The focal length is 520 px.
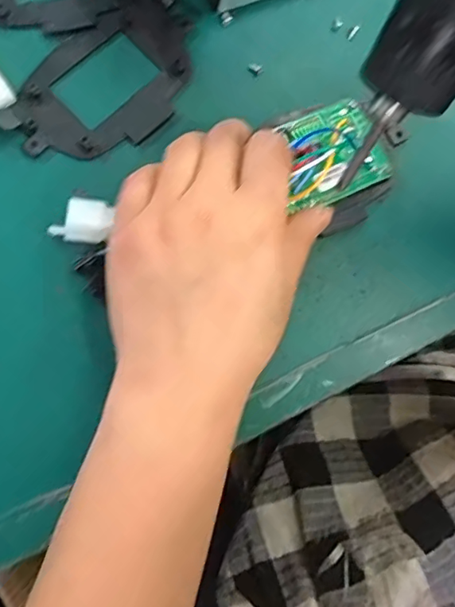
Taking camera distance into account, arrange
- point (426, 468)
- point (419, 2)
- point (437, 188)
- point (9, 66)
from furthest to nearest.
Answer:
point (426, 468) > point (437, 188) > point (9, 66) > point (419, 2)

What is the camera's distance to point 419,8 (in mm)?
154

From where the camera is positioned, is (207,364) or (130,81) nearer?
(207,364)

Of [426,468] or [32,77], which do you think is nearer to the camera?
[32,77]

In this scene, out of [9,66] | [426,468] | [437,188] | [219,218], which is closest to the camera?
[219,218]

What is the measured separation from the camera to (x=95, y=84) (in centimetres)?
26.2

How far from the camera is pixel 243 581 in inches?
13.91

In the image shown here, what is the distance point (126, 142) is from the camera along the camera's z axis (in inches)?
10.33

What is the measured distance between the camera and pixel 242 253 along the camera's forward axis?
21.0 cm

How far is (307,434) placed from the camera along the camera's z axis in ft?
1.27

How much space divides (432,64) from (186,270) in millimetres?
113

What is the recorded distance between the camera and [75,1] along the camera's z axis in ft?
0.87

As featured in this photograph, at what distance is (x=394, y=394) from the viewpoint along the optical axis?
0.40 meters

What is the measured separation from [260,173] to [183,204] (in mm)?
36

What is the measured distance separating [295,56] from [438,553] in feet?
0.92

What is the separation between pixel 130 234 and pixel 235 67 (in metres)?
0.13

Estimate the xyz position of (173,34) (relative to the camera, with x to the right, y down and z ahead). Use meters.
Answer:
(-0.030, -0.151, 0.270)

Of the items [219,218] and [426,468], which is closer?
[219,218]

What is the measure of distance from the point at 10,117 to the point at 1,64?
0.03 metres

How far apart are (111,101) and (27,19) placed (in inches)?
2.65

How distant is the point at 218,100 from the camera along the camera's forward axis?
273mm

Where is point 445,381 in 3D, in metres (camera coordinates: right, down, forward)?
(0.158, 0.053, 0.407)

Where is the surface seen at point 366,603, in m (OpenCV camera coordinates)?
(0.069, 0.151, 0.299)
